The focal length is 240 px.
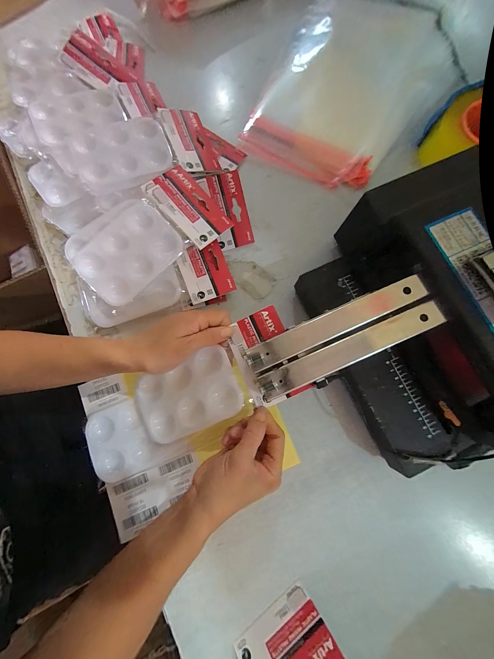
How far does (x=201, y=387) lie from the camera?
267 millimetres

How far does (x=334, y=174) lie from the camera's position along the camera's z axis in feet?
1.213

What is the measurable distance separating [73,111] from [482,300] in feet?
1.857

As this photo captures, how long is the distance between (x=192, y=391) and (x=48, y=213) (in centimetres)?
33.0

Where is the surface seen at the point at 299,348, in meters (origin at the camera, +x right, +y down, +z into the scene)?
(0.050, 0.018, 0.243)

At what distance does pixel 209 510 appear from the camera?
217 millimetres

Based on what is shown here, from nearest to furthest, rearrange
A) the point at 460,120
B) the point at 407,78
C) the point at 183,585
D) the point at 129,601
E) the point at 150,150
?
the point at 129,601 → the point at 183,585 → the point at 150,150 → the point at 460,120 → the point at 407,78

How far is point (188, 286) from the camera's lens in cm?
31.7

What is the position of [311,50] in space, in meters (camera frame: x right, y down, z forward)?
(0.113, -0.502, 0.426)

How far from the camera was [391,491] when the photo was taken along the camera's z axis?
1.032 feet

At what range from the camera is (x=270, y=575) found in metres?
0.290

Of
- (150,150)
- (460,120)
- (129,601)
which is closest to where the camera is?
(129,601)

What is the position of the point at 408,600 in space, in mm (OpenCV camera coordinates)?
(186, 316, 297)

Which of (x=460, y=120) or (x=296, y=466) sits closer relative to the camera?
(x=296, y=466)

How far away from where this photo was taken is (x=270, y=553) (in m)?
0.295

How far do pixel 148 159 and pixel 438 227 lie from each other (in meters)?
0.360

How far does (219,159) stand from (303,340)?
32.3 cm

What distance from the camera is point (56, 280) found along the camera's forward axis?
1.103 feet

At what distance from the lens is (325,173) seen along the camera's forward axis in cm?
37.6

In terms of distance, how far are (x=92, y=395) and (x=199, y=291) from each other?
0.660 ft

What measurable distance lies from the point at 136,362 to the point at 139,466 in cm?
14.9

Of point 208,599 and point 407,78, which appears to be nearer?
point 208,599

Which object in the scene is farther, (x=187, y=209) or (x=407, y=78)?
(x=407, y=78)
